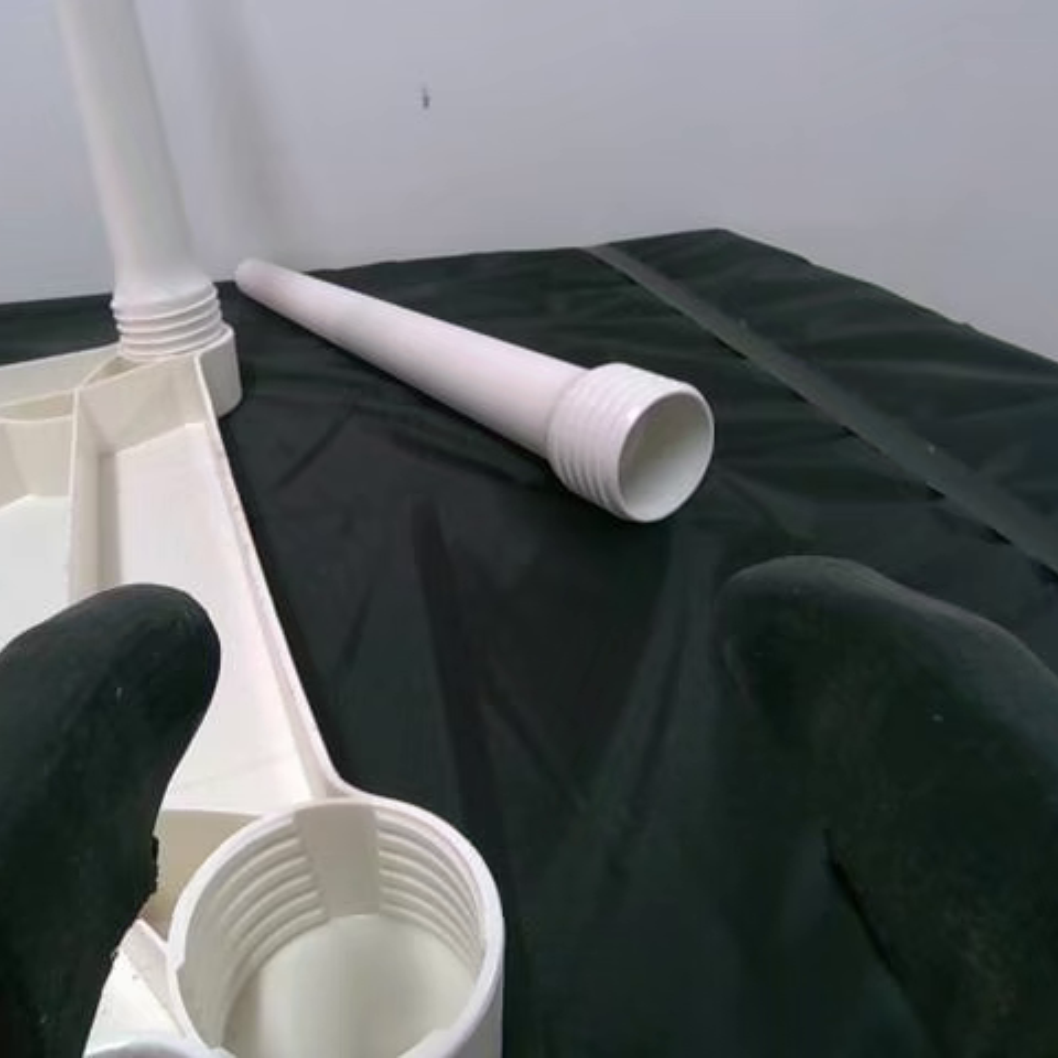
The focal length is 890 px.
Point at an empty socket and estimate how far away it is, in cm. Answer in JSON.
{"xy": [329, 926], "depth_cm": 18.6}
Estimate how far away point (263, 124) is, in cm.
57.2
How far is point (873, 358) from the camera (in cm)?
43.2
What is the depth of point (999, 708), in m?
0.066
